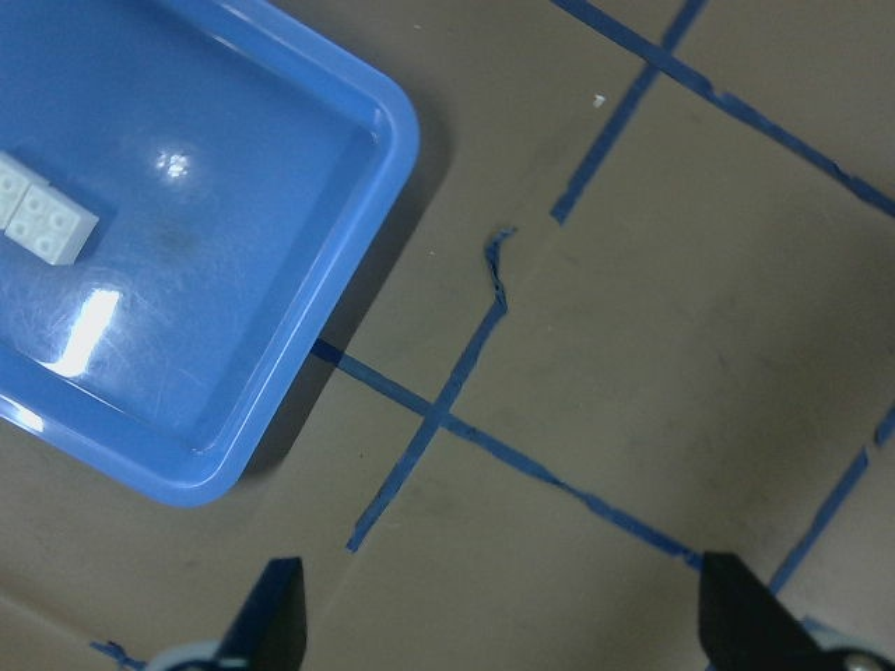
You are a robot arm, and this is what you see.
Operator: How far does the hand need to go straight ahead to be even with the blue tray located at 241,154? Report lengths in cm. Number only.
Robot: 21.8
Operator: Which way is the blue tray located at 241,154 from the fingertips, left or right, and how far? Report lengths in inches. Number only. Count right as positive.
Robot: -5.2
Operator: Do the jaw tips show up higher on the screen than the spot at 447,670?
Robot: yes
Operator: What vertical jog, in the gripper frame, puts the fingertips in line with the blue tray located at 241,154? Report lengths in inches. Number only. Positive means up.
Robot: 5.5
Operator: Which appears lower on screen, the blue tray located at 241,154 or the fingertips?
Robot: the fingertips
